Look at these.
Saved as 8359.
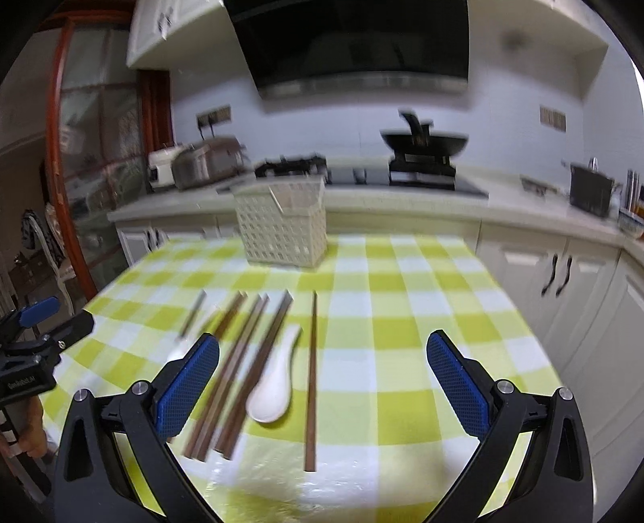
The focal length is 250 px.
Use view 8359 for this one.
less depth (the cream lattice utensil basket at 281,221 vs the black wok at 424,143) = cream lattice utensil basket
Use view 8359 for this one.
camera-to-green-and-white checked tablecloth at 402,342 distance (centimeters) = 27.0
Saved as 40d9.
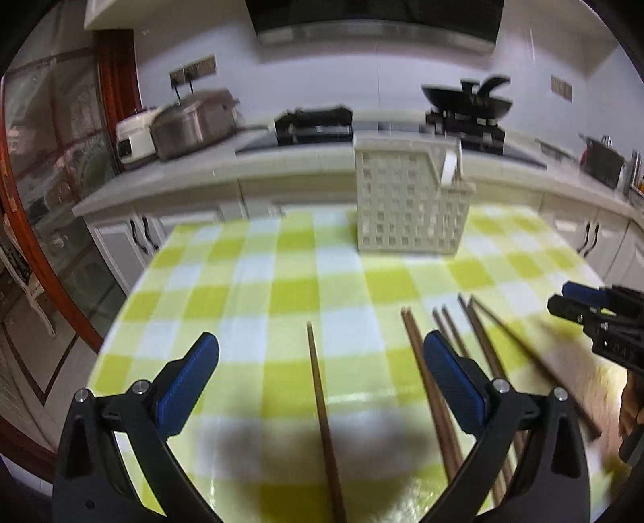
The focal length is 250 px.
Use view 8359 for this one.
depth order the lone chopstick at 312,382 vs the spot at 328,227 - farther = spot at 328,227
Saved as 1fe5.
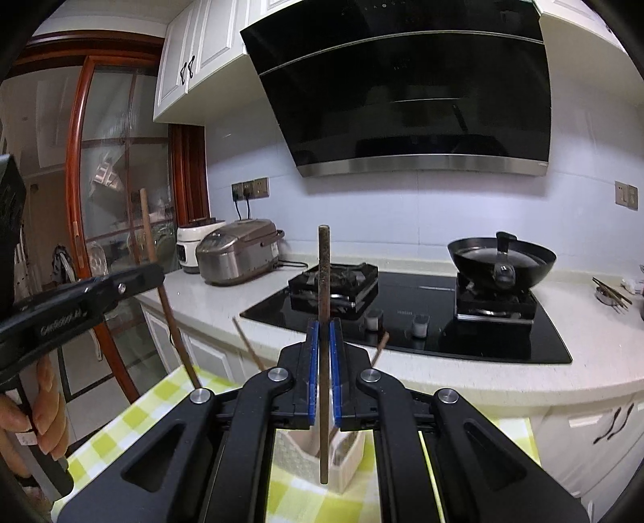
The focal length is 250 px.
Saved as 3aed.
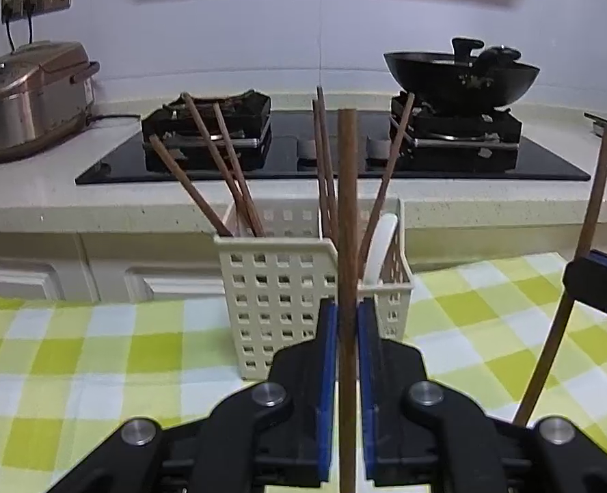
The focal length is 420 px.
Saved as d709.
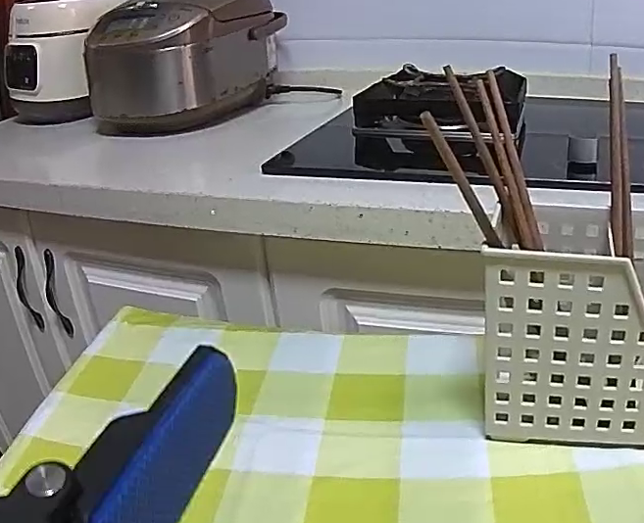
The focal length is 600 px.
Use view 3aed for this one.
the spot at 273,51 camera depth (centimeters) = 94.9
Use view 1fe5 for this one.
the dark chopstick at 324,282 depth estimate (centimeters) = 11.6
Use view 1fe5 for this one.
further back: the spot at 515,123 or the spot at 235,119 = spot at 235,119
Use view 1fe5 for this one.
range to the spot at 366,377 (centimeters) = 7.7
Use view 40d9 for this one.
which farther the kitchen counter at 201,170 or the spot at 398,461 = kitchen counter at 201,170
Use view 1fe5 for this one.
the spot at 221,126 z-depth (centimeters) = 116.1
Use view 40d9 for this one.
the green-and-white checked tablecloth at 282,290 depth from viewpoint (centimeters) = 29.4
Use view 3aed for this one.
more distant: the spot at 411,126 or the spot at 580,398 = spot at 411,126
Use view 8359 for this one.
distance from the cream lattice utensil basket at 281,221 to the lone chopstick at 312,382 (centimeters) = 26.4
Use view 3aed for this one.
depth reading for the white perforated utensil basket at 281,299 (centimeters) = 32.4
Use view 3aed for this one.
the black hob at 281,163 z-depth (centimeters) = 61.1
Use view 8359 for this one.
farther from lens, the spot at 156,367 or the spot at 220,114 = spot at 220,114
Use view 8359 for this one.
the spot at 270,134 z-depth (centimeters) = 110.1
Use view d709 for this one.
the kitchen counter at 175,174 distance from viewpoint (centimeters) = 69.9
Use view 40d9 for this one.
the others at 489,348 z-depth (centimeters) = 19.8
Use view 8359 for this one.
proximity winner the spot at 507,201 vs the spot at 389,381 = spot at 389,381
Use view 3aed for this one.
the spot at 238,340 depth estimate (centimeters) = 34.3
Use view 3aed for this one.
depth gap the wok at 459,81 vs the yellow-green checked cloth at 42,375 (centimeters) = 25.4
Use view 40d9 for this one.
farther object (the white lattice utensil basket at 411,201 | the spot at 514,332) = white lattice utensil basket at 411,201
